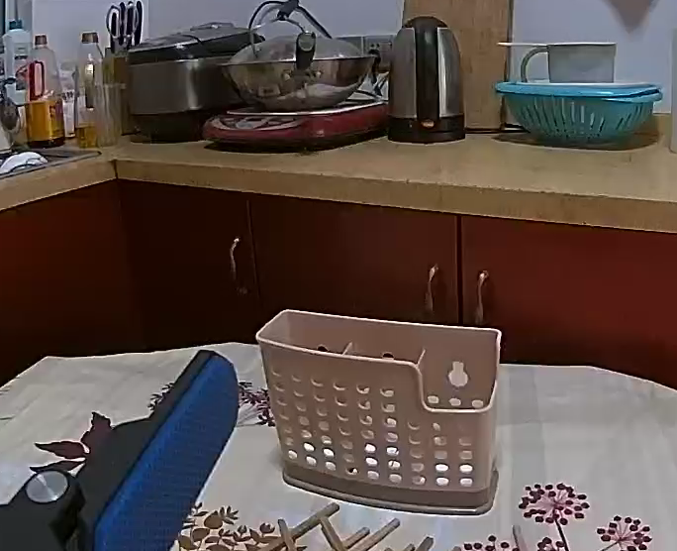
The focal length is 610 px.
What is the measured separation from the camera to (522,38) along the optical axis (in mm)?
1175

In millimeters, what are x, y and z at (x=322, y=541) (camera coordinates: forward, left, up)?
(455, 22, -212)

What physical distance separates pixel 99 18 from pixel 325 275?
123.8 centimetres

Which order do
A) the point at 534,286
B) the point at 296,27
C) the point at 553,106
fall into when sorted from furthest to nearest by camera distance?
1. the point at 296,27
2. the point at 553,106
3. the point at 534,286

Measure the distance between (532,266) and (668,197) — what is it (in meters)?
0.196

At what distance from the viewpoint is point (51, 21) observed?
1487 millimetres

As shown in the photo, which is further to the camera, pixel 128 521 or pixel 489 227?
pixel 489 227

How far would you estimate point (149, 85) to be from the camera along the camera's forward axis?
1.242 meters

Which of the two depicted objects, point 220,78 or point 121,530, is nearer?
point 121,530

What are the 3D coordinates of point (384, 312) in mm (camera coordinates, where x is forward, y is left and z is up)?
(900, -67, -55)

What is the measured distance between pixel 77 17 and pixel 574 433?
1671 mm

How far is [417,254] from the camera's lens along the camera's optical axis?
2.738ft

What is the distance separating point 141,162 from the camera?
109.2cm

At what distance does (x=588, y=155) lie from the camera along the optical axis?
894 mm

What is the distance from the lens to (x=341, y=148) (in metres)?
1.070

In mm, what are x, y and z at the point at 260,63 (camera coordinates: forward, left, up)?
(1080, 156, 384)

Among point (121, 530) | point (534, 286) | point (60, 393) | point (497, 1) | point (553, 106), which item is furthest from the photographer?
point (497, 1)

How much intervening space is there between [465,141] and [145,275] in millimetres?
689

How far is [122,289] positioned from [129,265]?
0.172 feet

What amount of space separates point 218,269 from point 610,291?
0.659 meters

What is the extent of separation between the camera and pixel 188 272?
43.93 inches

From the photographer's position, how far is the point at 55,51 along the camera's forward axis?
4.845 feet

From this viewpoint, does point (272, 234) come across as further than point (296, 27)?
No
